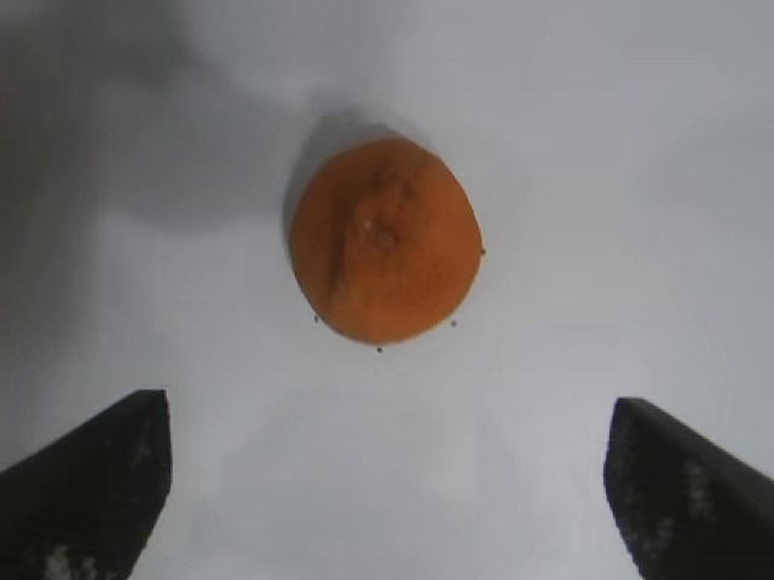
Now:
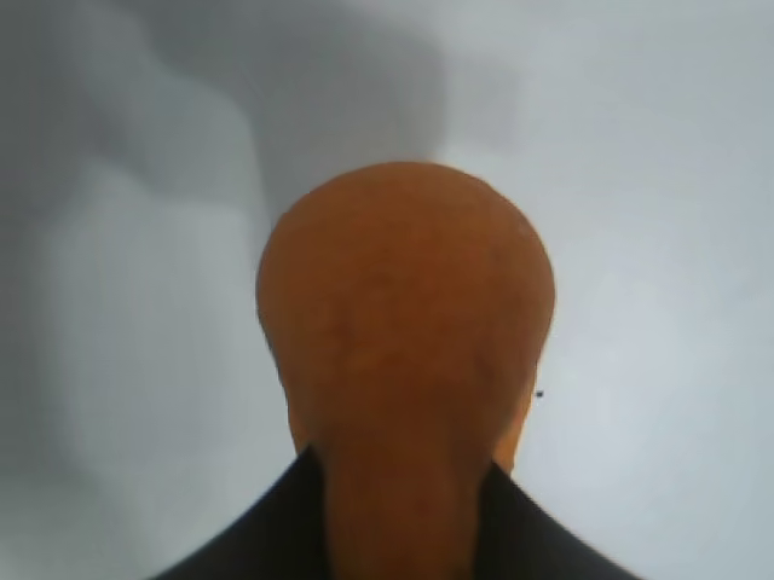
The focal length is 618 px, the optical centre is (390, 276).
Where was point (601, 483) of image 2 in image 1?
[626, 350]
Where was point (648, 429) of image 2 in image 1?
[685, 280]
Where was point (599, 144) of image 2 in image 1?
out of view
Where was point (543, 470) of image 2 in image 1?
[555, 337]
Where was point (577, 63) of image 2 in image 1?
out of view
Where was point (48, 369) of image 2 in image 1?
out of view
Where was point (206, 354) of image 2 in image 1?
[134, 215]
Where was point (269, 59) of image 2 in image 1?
out of view
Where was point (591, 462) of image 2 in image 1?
[614, 324]
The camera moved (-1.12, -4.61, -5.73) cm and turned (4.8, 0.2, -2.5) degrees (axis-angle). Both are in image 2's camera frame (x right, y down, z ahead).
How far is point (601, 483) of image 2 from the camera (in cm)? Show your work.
Match in image 1: (626, 350)
Lens distortion: small
Without the rotation = (626, 350) rotated by (-4.8, -0.2, 2.5) degrees = (622, 413)
Parallax in y = 413 - 483 = -70 px
Pixels from centre = 413 - 276 = 137 px
Depth = (focal length × move down - pixels from centre × move ahead) / parallax = (618 × (-4.61) - 137 × (-5.73)) / (-70) = (-2848.98 - (-785.01)) / (-70) = -2063.97 / (-70) = 29.5 cm
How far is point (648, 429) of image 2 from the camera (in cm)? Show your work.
Match in image 1: (685, 280)
Lens distortion: small
Without the rotation = (685, 280) rotated by (-4.8, -0.2, 2.5) degrees = (682, 345)
Parallax in y = 345 - 429 = -84 px
Pixels from centre = 345 - 276 = 69 px
Depth = (focal length × move down - pixels from centre × move ahead) / parallax = (618 × (-4.61) - 69 × (-5.73)) / (-84) = (-2848.98 - (-395.37)) / (-84) = -2453.61 / (-84) = 29.2 cm
